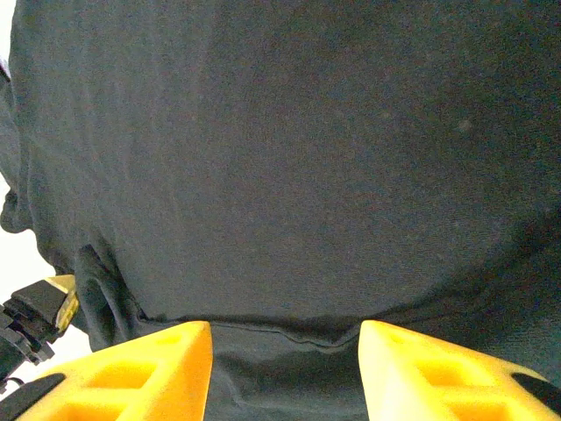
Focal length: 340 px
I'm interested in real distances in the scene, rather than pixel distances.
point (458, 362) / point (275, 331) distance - 6 inches
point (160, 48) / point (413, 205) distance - 6 inches
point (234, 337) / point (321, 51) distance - 8 inches
